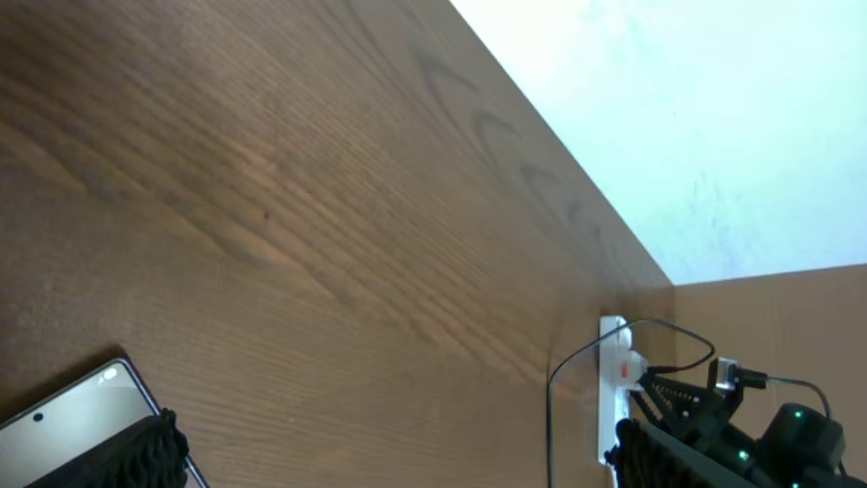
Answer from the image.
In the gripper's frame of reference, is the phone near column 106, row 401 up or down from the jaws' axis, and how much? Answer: Down 7.9 cm.
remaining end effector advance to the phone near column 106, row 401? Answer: Around 10.4 cm.
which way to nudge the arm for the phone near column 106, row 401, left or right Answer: Left.
